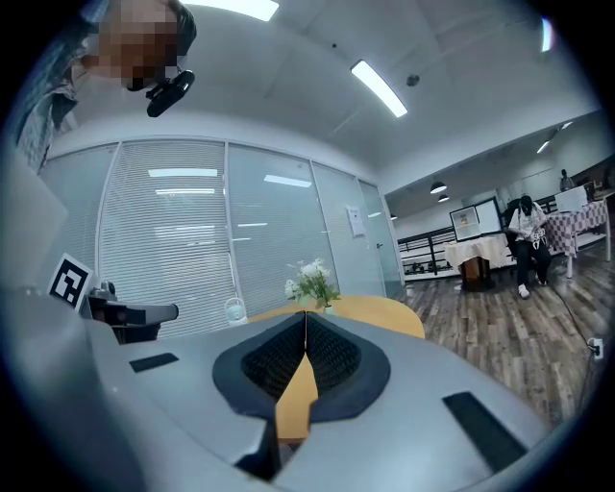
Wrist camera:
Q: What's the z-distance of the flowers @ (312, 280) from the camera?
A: 0.53 m.
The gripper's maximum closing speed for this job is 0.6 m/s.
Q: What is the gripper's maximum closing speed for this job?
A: 0.6 m/s
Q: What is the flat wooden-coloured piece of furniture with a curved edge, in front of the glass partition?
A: A table
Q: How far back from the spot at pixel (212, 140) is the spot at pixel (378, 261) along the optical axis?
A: 1.17 m.
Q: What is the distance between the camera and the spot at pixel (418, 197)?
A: 3.86 m.
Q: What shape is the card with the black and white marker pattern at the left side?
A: The card is roughly square.
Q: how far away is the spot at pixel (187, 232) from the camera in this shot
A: 0.89 m.
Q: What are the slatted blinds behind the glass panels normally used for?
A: They are used to block light and give privacy.
